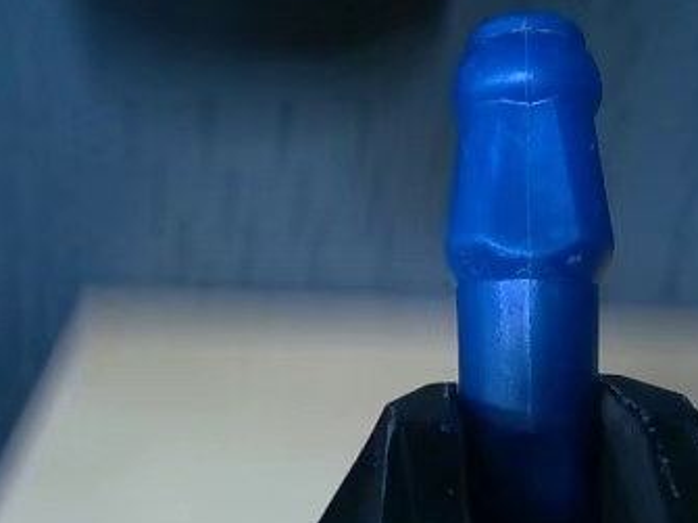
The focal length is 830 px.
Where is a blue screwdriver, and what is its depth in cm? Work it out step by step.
Pixel: (530, 223)
Edges: (463, 403), (596, 403)
Apparent span = 596 - 463 = 133 px
Physical span ≈ 1.5 cm
Distance from the camera = focal length · physical span / apparent span = 830 · 1.5 / 133 = 9.4 cm
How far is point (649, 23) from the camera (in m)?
0.22
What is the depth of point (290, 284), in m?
0.32
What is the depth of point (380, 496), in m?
0.08
